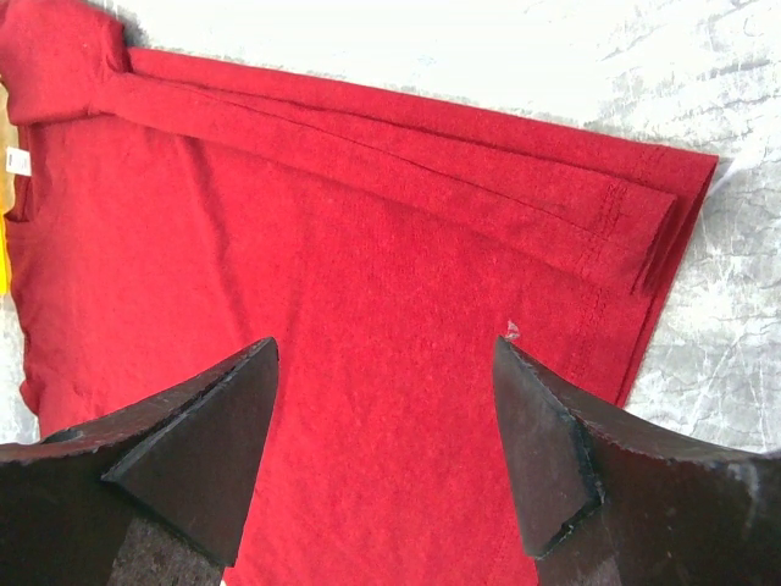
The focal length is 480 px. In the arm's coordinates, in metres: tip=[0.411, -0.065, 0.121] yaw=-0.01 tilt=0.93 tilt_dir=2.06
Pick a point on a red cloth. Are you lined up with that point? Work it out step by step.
Red cloth: at (212, 206)
Spot straight below the gripper: (507, 311)
Gap right in the image ≈ -0.222 m
Gap up in the image ≈ 0.062 m
Image right, in the arm's axes = (cos(yaw), sin(yaw)) = (cos(-0.01), sin(-0.01)) = (1.000, -0.010)
Image up, in the arm's axes = (-sin(yaw), cos(yaw)) = (0.010, 1.000)
Move = gap right × image right + gap up × image up = -0.222 × (1.000, -0.010) + 0.062 × (0.010, 1.000) = (-0.221, 0.064) m
Target = tip + move = (0.411, -0.065) + (-0.221, 0.064) = (0.190, -0.001) m
Distance to move = √((-0.221)² + 0.064²) = 0.230 m
Lined up (within 0.02 m)? 0.230 ≥ 0.02, so no
